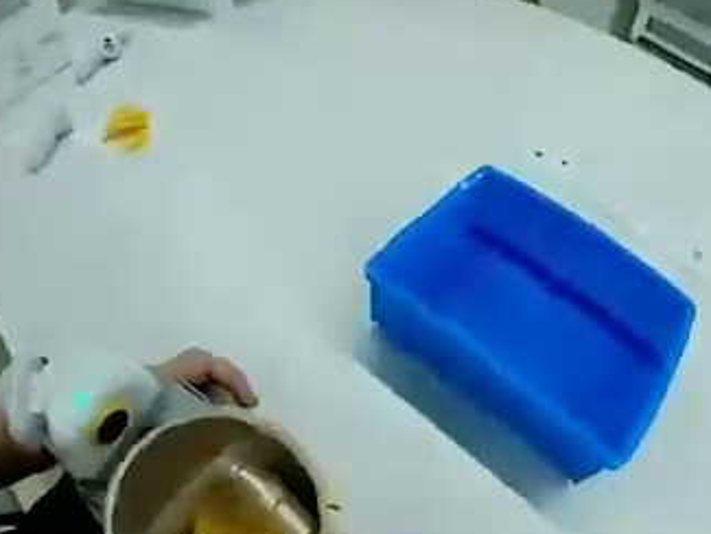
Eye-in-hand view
Please report the distance between the lens and the surface at (232, 152). Use cm. -> 55.3
the surface at (97, 82) vs the surface at (642, 410), which is further away -> surface at (97, 82)
What is the distance between the surface at (642, 410) and the surface at (97, 82), measured point to point, in cm? -> 97.0
Would you say the surface at (307, 440) or the surface at (311, 233) is farther from the camera? -> surface at (311, 233)
Looking at this photo, what's the depth of the surface at (558, 195), in cm? -> 48.8
Given 99 cm, is the surface at (368, 167) nearer the camera than that? Reply YES or NO. -> YES
